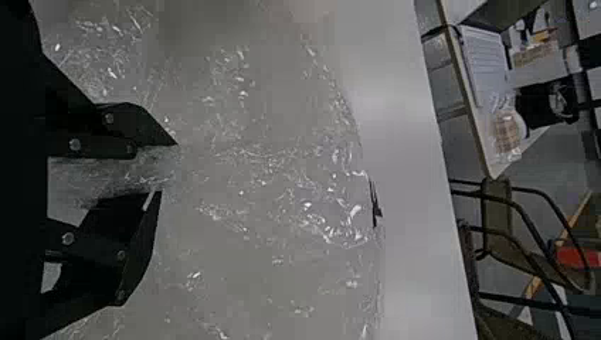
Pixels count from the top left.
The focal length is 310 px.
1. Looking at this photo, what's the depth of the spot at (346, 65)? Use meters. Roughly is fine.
It's roughly 0.33 m from the lens.
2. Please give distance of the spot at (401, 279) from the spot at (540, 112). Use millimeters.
About 1126 mm, straight-line.
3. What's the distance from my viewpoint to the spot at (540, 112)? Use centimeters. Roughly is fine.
Somewhere near 111 cm.
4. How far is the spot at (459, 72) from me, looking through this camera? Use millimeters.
That's 847 mm.
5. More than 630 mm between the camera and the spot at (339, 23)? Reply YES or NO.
NO.
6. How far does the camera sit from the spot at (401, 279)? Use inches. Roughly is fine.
Close to 14 in.
